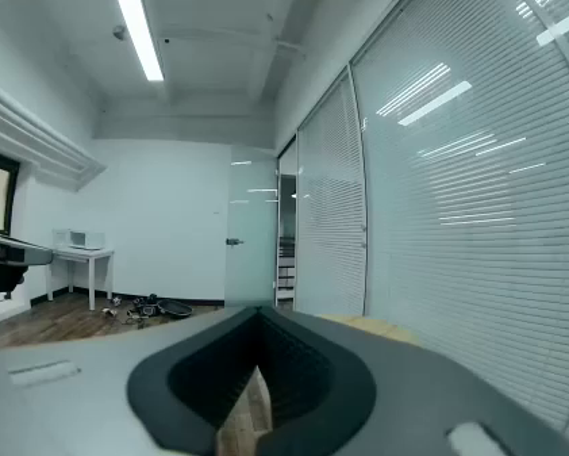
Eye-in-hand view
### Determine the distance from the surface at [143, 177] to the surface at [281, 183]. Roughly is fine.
approximately 216 centimetres

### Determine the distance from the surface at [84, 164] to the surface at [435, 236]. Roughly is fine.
approximately 419 centimetres

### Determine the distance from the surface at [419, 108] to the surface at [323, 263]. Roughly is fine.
approximately 135 centimetres

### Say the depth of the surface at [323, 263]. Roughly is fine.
approximately 180 centimetres

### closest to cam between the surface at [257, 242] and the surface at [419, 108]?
the surface at [419, 108]

